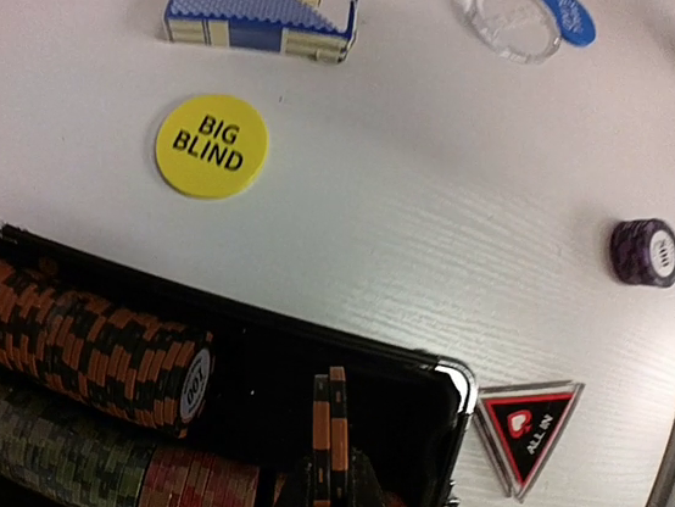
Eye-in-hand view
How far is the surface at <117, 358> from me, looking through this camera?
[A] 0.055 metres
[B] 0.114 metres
B
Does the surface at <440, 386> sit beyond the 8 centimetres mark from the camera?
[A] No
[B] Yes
B
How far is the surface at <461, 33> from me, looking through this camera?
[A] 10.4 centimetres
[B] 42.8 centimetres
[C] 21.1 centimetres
C
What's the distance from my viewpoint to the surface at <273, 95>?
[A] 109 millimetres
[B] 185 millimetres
B
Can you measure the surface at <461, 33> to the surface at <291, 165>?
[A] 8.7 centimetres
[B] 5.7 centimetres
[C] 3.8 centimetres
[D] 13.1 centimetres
D
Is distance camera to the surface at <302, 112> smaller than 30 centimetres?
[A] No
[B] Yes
B
